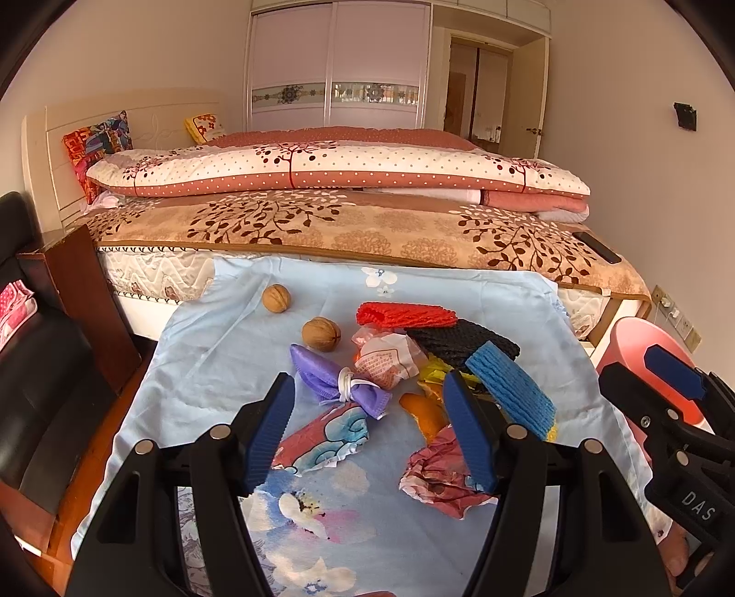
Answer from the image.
Of pixel (298,315) and pixel (571,317), is the latter farther from the camera?
yes
Which is farther out, pixel (181,408) or pixel (127,242)?
pixel (127,242)
From the camera, how far is pixel (548,356)? Write numbers in words.
twenty-nine centimetres
Measured from the camera, is pixel (298,392) farther than pixel (503,434)?
yes
Please estimate how far pixel (503,434) lies from pixel (571,317). Write numbers in words.
sixty-five centimetres
